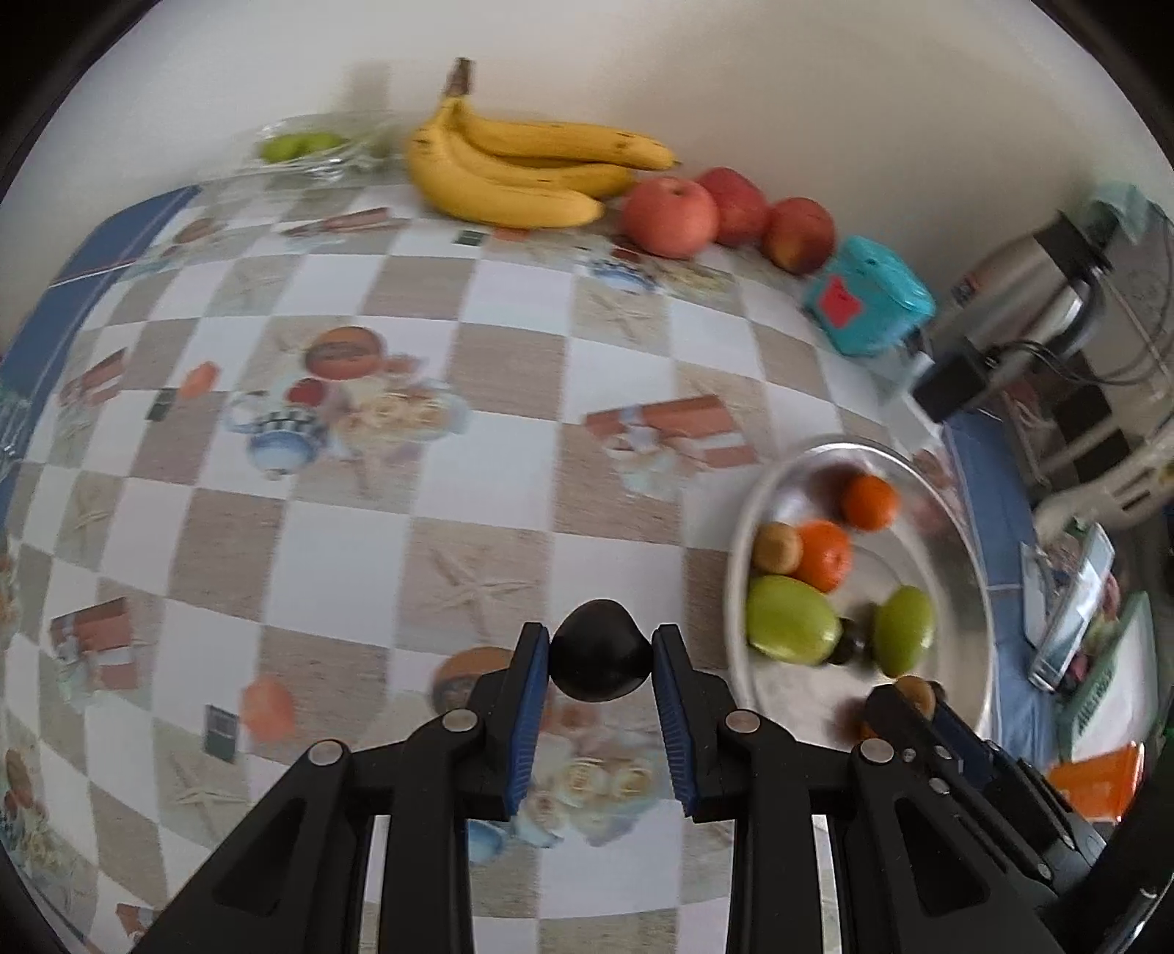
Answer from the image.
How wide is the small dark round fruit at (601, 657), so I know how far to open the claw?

27 mm

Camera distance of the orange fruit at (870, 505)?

234 mm

